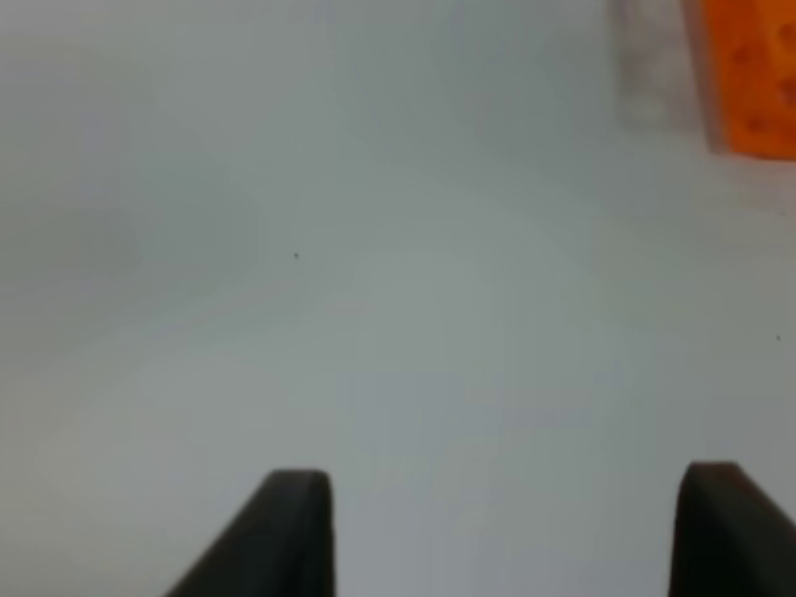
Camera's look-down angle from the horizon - 59°
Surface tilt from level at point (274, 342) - 0°
